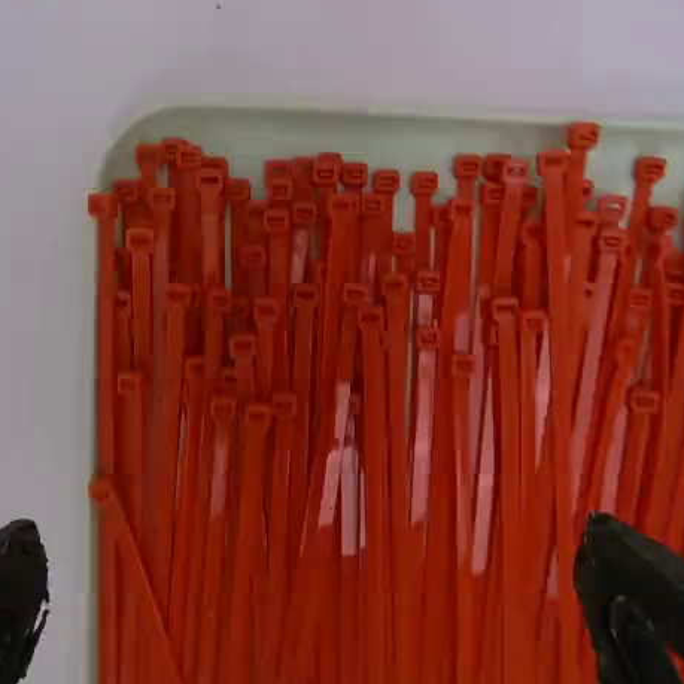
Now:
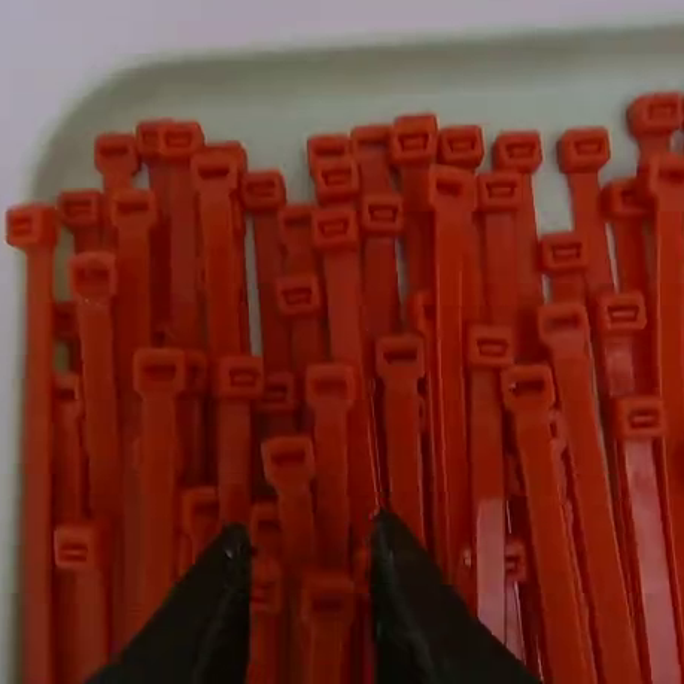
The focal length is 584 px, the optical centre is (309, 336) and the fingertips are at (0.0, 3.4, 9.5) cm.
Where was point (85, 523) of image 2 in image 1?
[133, 371]
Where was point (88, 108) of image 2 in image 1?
[132, 126]
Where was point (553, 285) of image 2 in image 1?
[397, 260]
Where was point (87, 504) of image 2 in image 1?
[133, 362]
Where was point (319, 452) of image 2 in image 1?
[258, 344]
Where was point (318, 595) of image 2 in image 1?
[253, 412]
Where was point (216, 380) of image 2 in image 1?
[206, 301]
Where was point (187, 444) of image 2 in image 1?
[189, 333]
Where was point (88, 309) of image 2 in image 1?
[138, 259]
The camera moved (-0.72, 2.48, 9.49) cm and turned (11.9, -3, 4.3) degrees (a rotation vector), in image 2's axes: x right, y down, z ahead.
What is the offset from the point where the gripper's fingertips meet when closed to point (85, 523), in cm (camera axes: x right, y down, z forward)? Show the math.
In image 1: (133, 371)
Lens distortion: small
With the camera's turn undone = (133, 371) rotated by (-11.9, 3, -4.3) degrees = (168, 507)
Shift in x = 168 − 85 = 83 px
Pixels from centre = 168 − 309 = -141 px
Depth = (focal length × move right − pixels from centre × move ahead) ÷ shift = (584 × (-0.72) − (-141) × 9.49) ÷ 83 = (-420.48 − (-1338.09)) ÷ 83 = 917.61 ÷ 83 = 11.1 cm
Right of the camera = (x − centre x) × depth ÷ focal length = (85 − 309) × 11.1 ÷ 584 = -4.3 cm
Down from the camera = (y − centre y) × depth ÷ focal length = (523 − 336) × 11.1 ÷ 584 = 3.6 cm
From the fingertips = (right, down, depth) − fingertips = (-4.3, 3.6, 11.1) − (0.0, 3.4, 9.5) = (-4.3, 0.2, 1.6) cm
Between the fingers? maybe
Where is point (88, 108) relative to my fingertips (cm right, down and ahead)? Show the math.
In image 1: (132, 126)
Lens distortion: small
With the camera's turn undone = (132, 126) rotated by (-11.9, 3, -4.3) degrees = (163, 269)
Shift in y = 269 − 108 = 161 px
Pixels from centre = 269 − 336 = -67 px
Depth = (focal length × move down − pixels from centre × move ahead) ÷ shift = (584 × 2.48 − (-67) × 9.49) ÷ 161 = (1448.32 − (-635.83)) ÷ 161 = 2084.15 ÷ 161 = 12.9 cm
Right of the camera = (x − centre x) × depth ÷ focal length = (88 − 309) × 12.9 ÷ 584 = -4.9 cm
Down from the camera = (y − centre y) × depth ÷ focal length = (108 − 336) × 12.9 ÷ 584 = -5.0 cm
From the fingertips = (right, down, depth) − fingertips = (-4.9, -5.0, 12.9) − (0.0, 3.4, 9.5) = (-4.9, -8.4, 3.4) cm
Between the fingers? no
